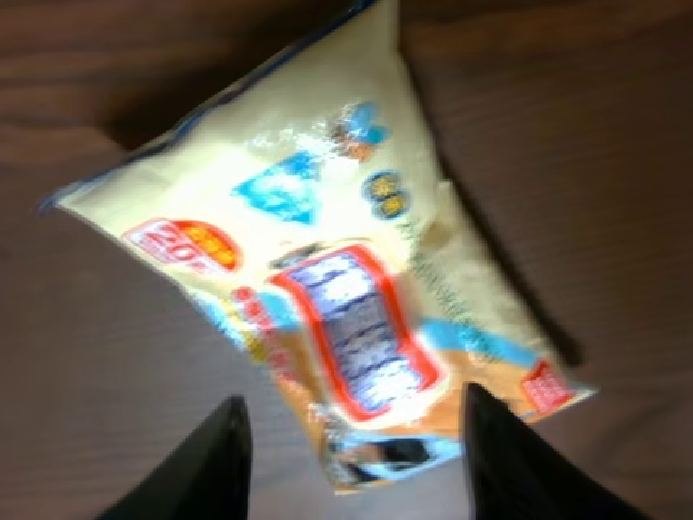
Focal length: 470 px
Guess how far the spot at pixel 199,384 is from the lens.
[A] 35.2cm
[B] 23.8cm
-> [B]
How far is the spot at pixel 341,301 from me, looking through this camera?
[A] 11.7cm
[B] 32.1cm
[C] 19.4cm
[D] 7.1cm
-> [C]
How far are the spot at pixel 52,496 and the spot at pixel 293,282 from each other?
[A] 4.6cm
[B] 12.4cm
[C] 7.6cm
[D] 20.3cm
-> [D]
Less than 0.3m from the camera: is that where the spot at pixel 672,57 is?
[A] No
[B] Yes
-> [B]
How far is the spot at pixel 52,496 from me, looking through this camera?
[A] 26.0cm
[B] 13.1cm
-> [A]
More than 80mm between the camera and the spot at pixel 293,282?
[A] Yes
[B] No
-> [A]
